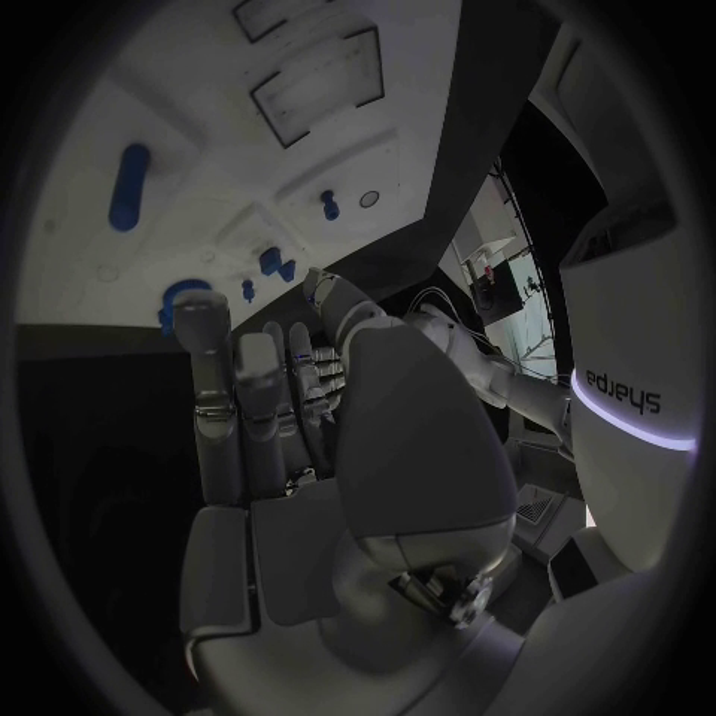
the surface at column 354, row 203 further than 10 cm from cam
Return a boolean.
True

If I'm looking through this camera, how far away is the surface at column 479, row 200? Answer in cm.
About 115.8 cm

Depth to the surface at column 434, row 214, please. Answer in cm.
About 27.7 cm

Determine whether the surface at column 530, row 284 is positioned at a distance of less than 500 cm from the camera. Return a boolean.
True

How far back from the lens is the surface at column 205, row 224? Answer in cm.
About 12.9 cm

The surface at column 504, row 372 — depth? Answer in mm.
About 462 mm

